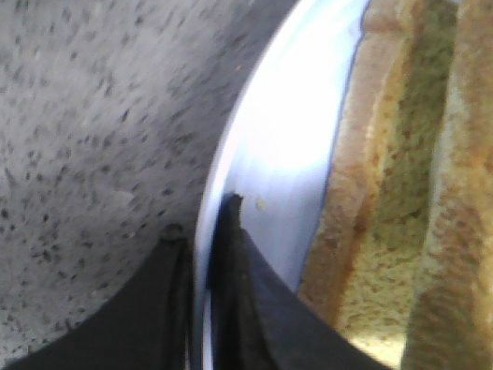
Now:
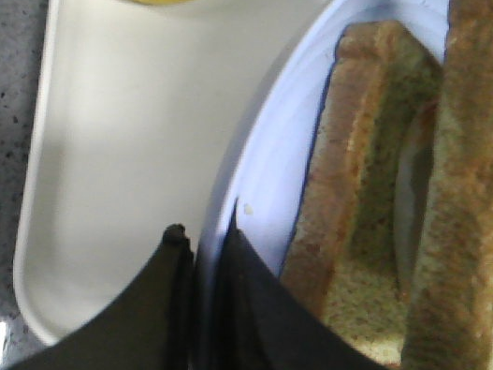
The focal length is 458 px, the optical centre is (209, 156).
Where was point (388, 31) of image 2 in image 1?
moved
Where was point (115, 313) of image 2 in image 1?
on the gripper
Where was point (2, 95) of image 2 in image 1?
out of view
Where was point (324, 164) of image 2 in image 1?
moved
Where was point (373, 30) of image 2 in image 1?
moved
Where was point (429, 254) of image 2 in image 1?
moved
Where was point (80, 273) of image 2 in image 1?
out of view
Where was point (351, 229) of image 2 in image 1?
moved
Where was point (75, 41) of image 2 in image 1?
out of view
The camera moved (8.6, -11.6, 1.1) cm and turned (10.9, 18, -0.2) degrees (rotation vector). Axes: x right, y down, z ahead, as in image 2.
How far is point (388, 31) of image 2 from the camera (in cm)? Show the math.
In image 1: it moved, so can't triangulate
Depth ≈ 14.2 cm
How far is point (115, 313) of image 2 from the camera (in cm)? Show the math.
In image 1: it moves with the camera, so can't triangulate
Depth ≈ 7.4 cm
